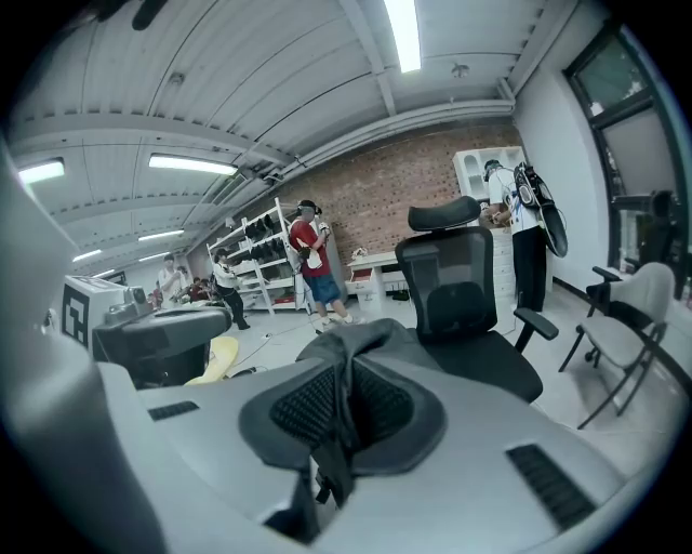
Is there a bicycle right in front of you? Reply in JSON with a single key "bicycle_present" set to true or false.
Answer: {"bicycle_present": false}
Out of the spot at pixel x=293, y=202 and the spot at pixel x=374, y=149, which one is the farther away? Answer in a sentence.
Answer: The spot at pixel x=293, y=202 is further.
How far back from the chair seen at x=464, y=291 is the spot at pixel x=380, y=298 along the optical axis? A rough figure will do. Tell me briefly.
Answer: Approximately 1.5 m.
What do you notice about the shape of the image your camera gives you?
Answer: It is a wide fisheye view with curved distortion and dark, rounded corners.
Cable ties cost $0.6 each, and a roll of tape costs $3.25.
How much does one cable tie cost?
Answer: $0.6 each
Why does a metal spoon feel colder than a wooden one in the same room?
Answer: Metal conducts heat away from your hand faster than wood does.
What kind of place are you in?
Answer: You are in a large indoor workspace with a brick wall, shelving and a pale floor.
